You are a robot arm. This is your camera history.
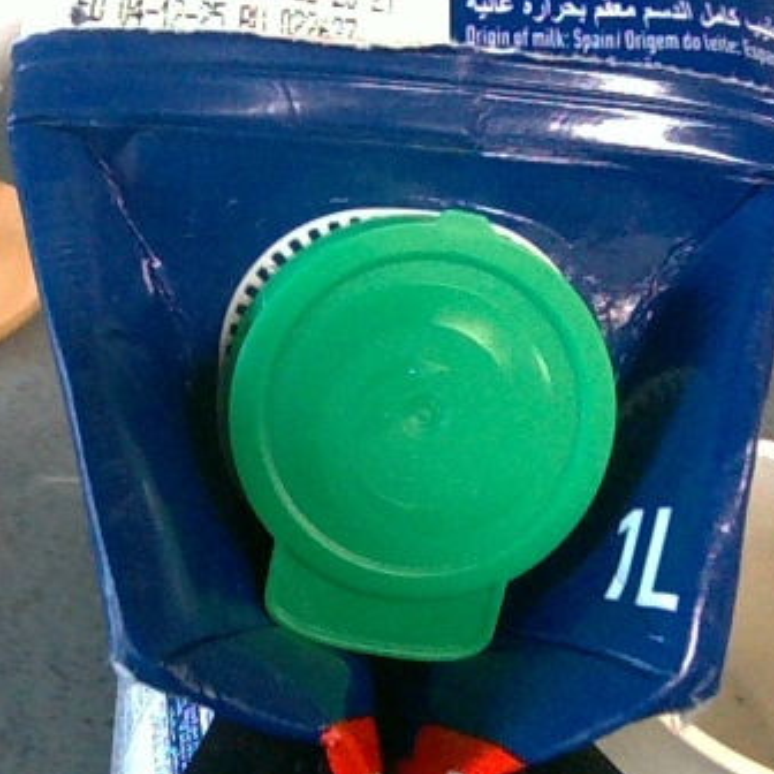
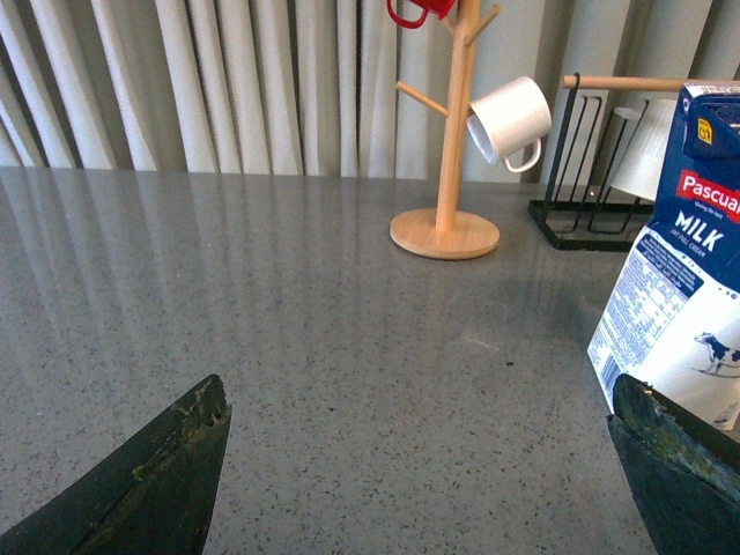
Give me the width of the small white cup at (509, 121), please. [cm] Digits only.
7.8
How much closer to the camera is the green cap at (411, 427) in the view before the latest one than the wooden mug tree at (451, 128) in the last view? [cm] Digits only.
40.0
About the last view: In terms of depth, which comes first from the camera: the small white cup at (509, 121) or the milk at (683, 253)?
milk
